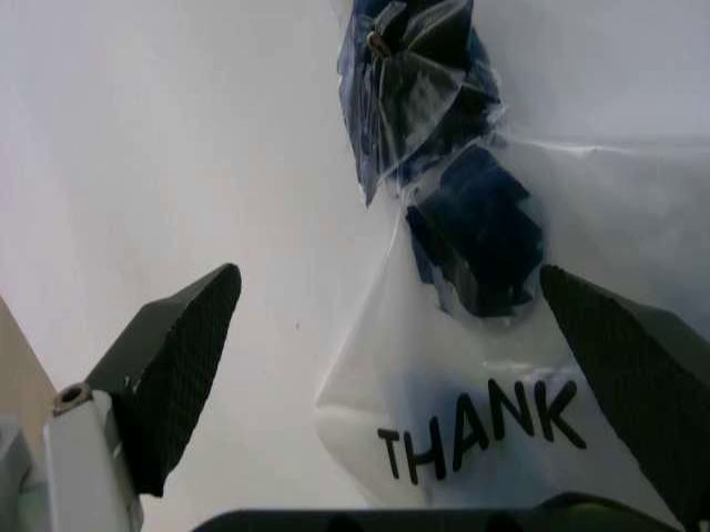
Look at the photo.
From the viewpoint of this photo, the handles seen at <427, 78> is 11.4 centimeters away.
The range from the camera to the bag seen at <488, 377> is 14.6 centimeters.
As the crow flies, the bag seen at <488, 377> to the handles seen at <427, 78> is 9.1 centimeters.
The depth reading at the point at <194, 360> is 9.1 centimeters.
